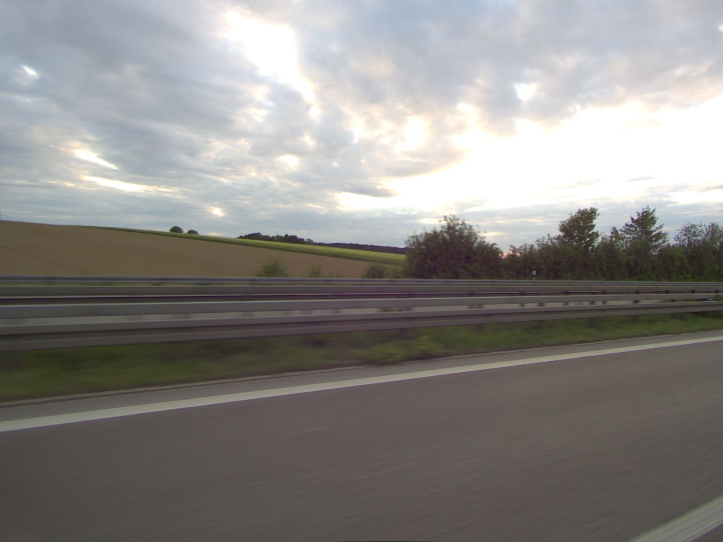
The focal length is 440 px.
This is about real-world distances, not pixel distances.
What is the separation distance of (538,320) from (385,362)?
5.43 metres

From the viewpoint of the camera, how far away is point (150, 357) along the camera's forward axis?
21.8 feet

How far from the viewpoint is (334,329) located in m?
7.71

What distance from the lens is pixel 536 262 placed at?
37850mm

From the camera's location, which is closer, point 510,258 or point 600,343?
point 600,343

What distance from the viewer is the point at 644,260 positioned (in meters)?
45.7

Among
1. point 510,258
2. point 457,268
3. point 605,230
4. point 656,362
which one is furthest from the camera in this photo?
point 605,230

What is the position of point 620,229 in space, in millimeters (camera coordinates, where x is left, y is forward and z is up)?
(-30606, 50685, 4719)

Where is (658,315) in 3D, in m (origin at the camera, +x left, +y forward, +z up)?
(-9.08, 13.04, -1.31)

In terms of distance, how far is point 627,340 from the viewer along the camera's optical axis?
9.63m

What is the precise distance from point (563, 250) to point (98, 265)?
1939 inches

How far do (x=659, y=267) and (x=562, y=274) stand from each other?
53.9 feet

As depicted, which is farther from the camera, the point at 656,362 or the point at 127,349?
the point at 656,362

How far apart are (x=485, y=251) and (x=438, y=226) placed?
492 cm

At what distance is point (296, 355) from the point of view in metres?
6.92

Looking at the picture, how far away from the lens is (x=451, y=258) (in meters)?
33.4

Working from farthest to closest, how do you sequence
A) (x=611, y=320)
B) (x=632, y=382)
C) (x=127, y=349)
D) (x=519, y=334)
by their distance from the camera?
(x=611, y=320), (x=519, y=334), (x=127, y=349), (x=632, y=382)

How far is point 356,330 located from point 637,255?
154ft

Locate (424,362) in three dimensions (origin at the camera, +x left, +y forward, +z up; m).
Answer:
(-1.05, 7.22, -1.44)

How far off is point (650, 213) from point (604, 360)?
4875cm

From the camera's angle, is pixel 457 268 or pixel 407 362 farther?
pixel 457 268

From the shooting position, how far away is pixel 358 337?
27.6 ft

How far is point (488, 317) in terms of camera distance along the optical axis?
930 cm
